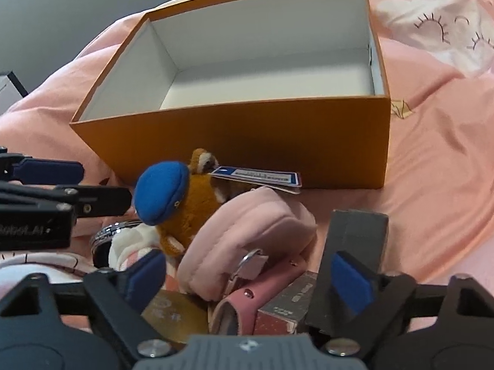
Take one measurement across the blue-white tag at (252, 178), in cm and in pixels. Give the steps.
Actual span ≈ 6.0 cm
Opposite edges: (211, 175), (301, 183)
Span in pixels = √((301 - 211)² + (183 - 175)²) = 90 px
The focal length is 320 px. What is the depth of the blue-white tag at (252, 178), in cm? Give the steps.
Distance = focal length × actual span / span in pixels = 320 × 6.0 / 90 = 21.3 cm
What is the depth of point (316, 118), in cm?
22.4
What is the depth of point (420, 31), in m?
0.370
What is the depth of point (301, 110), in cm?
22.0
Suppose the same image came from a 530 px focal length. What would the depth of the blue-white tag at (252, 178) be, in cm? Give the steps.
Distance = focal length × actual span / span in pixels = 530 × 6.0 / 90 = 35.3 cm
